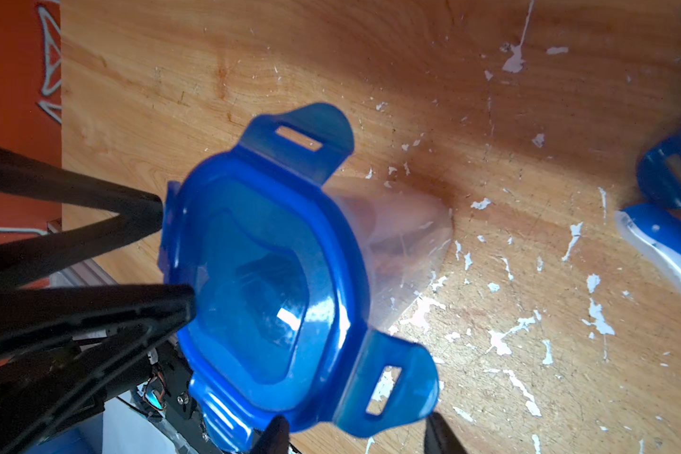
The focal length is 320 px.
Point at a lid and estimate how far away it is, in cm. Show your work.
Pixel: (283, 348)
Edges: (231, 149), (327, 420)
Size in pixels = sqrt((327 - 231)^2 + (420 - 149)^2) = 288 px
Physical size: about 8.6 cm
Distance from the camera = focal length * physical size / size in pixels = 320 * 8.6 / 288 = 9.6 cm
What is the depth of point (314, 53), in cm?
24.3
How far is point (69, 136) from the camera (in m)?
0.455
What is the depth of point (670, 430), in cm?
17.0
